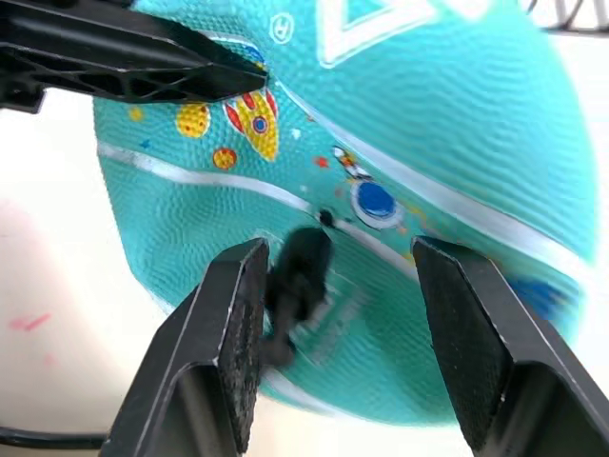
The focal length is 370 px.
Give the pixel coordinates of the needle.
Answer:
(302,268)

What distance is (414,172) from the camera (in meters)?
0.084

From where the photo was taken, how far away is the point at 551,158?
0.251 feet

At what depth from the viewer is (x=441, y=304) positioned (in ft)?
0.252

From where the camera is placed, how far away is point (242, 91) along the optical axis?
12.0 centimetres

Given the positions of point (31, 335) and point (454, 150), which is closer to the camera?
point (454, 150)

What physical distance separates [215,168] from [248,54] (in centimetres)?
4.0

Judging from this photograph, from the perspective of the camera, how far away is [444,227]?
0.088 m

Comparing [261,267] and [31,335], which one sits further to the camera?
[31,335]

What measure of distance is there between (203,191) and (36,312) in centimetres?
15.6

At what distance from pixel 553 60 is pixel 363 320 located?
85 mm

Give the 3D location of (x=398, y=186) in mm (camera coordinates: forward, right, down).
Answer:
(89, 22, -9)

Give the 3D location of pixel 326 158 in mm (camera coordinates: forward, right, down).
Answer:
(117, 7, -21)

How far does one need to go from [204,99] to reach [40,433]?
196 millimetres

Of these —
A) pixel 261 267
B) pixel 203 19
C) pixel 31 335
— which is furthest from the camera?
pixel 31 335

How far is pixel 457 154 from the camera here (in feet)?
0.255

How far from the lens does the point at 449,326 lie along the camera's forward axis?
74mm

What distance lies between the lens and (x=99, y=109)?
0.414 ft
